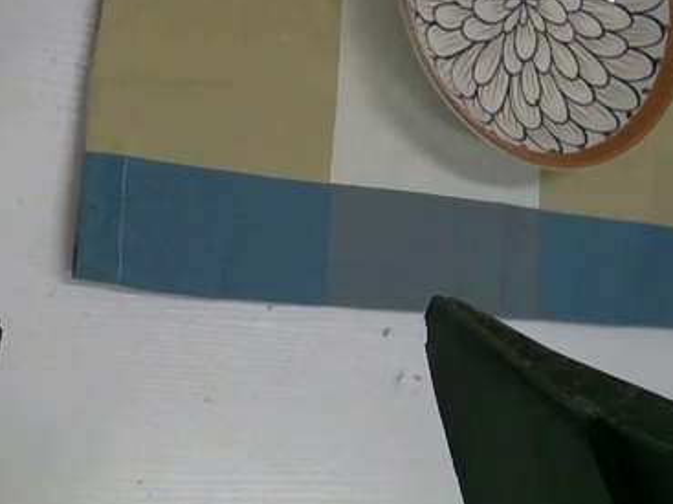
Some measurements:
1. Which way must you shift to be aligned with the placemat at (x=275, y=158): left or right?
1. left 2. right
2. right
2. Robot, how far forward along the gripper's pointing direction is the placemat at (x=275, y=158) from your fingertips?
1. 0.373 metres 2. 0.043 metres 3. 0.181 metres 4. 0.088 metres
3. 0.181 metres
